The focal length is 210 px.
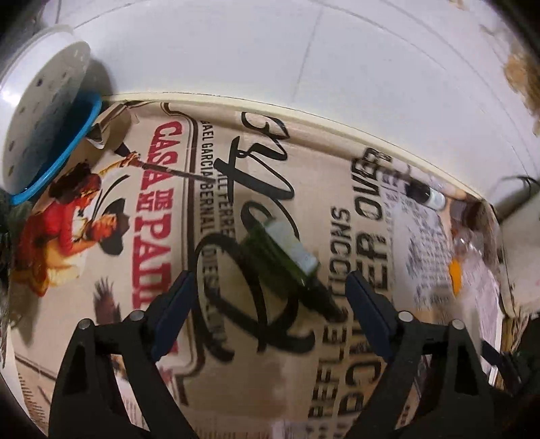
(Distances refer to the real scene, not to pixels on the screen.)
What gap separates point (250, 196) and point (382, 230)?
140mm

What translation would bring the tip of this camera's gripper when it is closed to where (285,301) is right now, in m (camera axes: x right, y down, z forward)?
(0.011, 0.029, 0.020)

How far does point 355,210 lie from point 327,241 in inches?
1.98

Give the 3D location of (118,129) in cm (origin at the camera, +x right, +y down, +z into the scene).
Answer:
(-17.8, -10.3, 17.7)

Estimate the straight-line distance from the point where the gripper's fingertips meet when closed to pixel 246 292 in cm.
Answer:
3.3

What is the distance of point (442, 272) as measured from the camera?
0.190m

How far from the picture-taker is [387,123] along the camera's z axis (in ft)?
0.593

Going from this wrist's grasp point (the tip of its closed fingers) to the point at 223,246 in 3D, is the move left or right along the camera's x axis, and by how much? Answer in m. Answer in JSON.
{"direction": "left", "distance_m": 0.037}

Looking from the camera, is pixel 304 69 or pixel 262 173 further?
pixel 262 173

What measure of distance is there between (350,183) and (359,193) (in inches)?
0.60

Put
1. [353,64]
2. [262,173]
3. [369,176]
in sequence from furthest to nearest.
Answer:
[369,176]
[262,173]
[353,64]

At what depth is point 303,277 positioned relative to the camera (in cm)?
12.7

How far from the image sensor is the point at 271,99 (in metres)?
0.183

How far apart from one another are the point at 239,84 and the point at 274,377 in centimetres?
25.3

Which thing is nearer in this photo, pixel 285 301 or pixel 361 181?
pixel 285 301

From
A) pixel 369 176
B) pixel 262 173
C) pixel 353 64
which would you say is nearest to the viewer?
pixel 353 64

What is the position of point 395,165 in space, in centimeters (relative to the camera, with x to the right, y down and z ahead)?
(14.7, -6.1, 20.8)

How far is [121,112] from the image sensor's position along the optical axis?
0.170 meters

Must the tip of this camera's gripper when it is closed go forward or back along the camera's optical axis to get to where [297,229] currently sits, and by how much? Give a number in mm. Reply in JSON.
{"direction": "forward", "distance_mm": 48}

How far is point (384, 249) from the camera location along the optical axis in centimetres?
18.7

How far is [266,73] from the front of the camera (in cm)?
15.8

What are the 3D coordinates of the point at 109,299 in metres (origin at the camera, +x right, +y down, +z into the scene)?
(-0.129, 0.066, 0.119)

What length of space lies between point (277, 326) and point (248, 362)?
0.036 metres

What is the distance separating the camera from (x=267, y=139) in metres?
0.220

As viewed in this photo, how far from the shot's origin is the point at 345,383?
123 millimetres

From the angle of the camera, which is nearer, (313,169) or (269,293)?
(269,293)

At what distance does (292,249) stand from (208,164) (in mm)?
121
